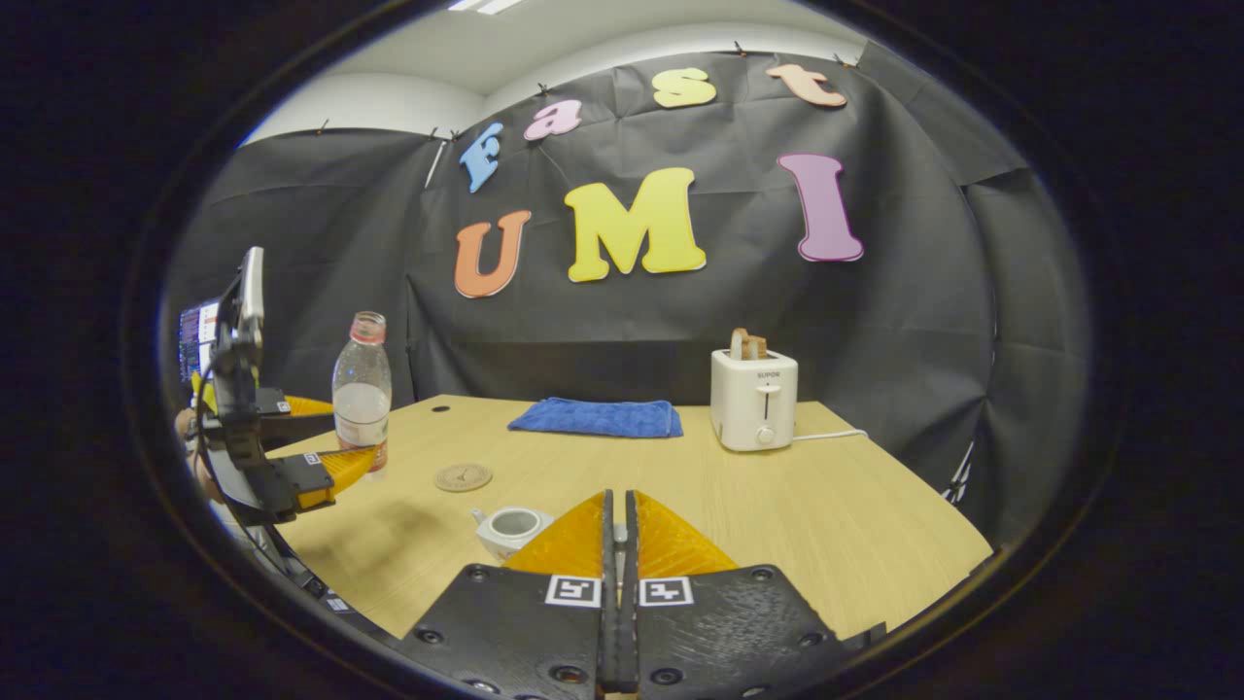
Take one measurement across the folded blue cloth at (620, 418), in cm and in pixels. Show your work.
True span ≈ 34.7 cm
Opposite edges: (521, 416), (680, 420)
Span in pixels = √((680 - 521)² + (420 - 416)²) = 159 px
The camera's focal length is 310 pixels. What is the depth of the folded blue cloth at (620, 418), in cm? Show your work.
Distance from the camera = focal length × true span / span in pixels = 310 × 34.7 / 159 = 67.7 cm
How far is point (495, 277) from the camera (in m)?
0.877
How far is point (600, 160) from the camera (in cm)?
71.9
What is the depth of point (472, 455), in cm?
48.0
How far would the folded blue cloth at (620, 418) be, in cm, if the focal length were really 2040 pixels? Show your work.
Distance from the camera = focal length × true span / span in pixels = 2040 × 34.7 / 159 = 445.2 cm
